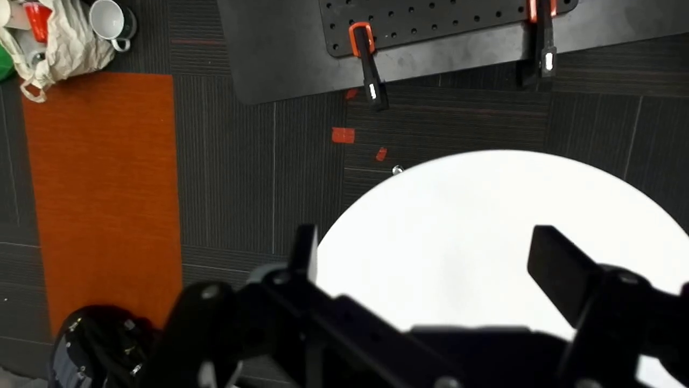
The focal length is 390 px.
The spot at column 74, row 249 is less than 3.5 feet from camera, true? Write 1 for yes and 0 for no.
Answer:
0
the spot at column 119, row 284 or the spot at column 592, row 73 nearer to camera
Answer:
spot at column 592, row 73
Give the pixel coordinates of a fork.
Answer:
Not in frame
